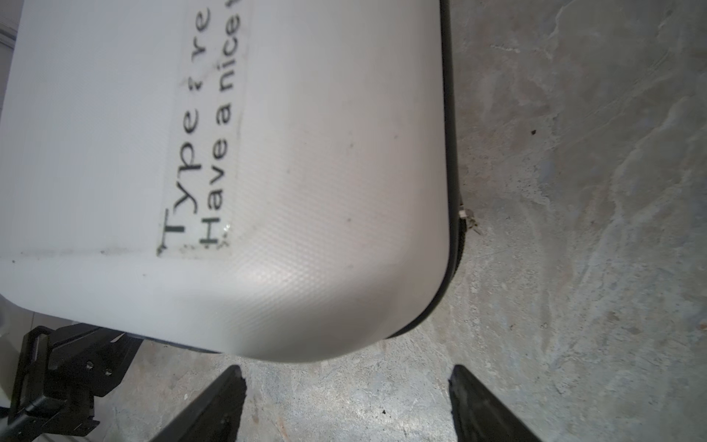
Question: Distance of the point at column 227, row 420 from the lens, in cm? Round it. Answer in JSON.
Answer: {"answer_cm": 8}

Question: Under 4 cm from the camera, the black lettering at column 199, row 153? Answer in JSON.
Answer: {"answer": false}

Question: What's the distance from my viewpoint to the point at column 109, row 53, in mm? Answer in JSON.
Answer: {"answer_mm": 114}

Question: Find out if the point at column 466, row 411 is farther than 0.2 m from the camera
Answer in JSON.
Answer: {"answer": false}

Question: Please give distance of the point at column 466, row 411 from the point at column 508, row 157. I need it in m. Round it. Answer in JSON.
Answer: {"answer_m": 0.22}

